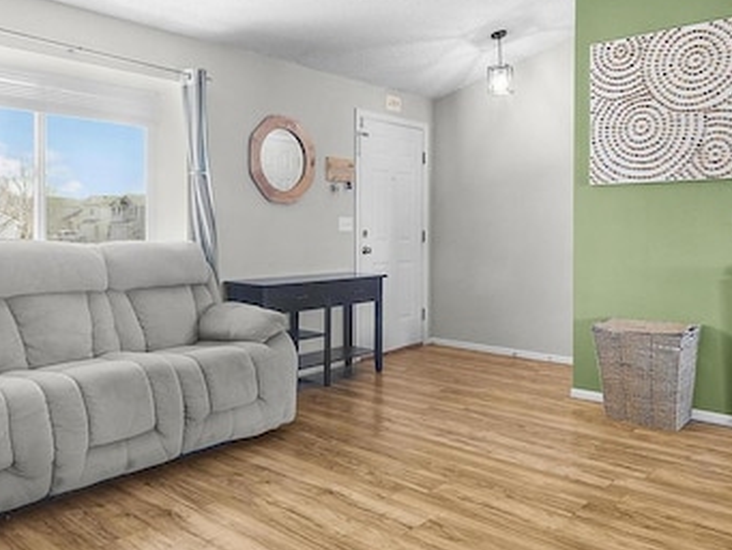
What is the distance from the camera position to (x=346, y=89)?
5200 mm

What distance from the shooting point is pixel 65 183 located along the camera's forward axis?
146 inches

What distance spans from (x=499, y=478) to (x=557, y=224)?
9.46 ft

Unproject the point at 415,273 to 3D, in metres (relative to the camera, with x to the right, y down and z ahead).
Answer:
(0.44, -0.02, 6.04)

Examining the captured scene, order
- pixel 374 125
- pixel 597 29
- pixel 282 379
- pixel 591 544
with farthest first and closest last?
pixel 374 125 → pixel 597 29 → pixel 282 379 → pixel 591 544

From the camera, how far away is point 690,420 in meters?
3.81

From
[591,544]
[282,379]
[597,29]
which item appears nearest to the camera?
[591,544]

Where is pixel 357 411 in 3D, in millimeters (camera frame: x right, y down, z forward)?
(-58, 802, 3959)

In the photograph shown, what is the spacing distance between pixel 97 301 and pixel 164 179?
1.15m

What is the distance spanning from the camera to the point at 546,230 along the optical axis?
17.7ft

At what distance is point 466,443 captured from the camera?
3.40 m

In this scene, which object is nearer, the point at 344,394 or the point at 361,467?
the point at 361,467

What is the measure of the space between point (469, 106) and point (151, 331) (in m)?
3.63

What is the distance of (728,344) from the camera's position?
375 centimetres

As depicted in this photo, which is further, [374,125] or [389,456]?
[374,125]

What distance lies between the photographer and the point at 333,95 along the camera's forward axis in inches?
201

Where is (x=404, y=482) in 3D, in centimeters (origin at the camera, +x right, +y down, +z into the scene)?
(16, 88, 287)

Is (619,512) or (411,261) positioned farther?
(411,261)

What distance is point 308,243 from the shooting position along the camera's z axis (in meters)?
4.95

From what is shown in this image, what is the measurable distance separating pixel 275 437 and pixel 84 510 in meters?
1.09

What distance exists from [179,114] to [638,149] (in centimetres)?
285

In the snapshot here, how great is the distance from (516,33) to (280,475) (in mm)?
3656

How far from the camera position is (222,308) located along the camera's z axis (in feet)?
12.3
